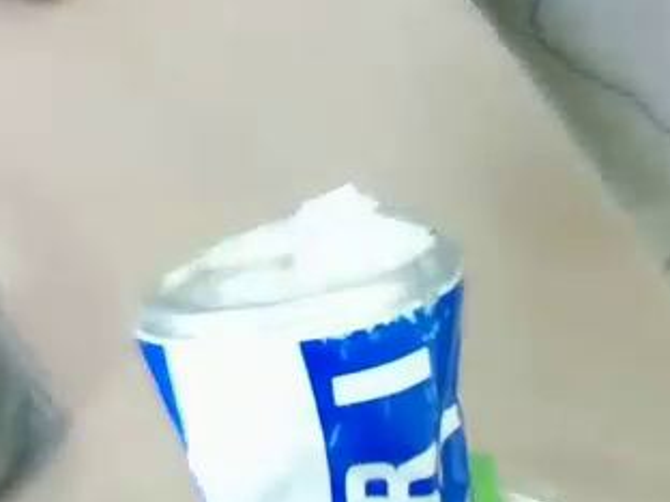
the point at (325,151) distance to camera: 0.371 m
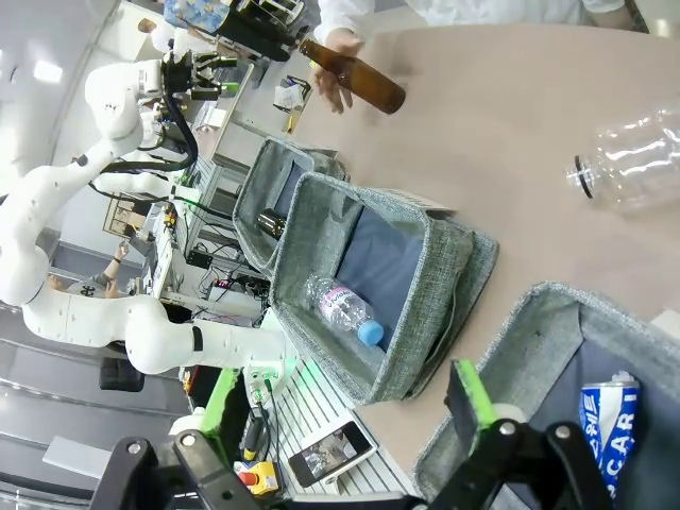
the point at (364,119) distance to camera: 0.689 m
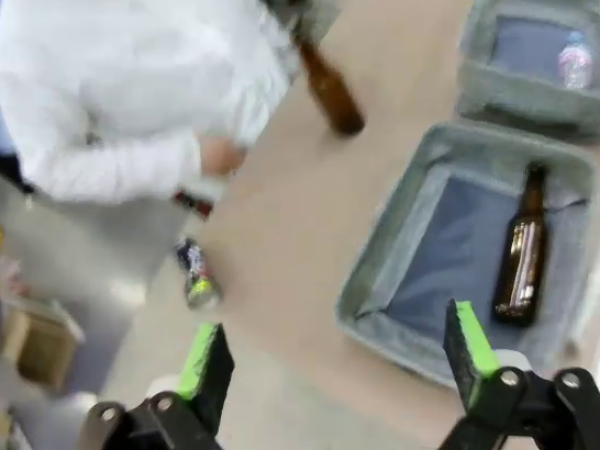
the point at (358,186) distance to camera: 0.560 m
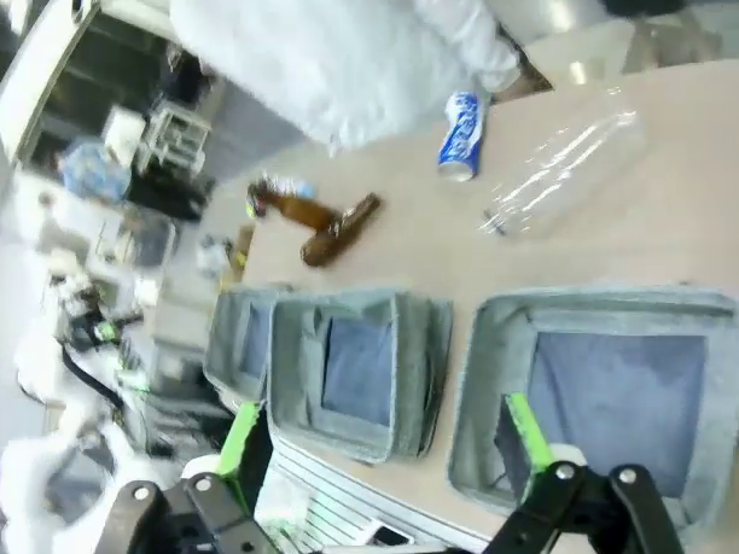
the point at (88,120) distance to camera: 4.063 m
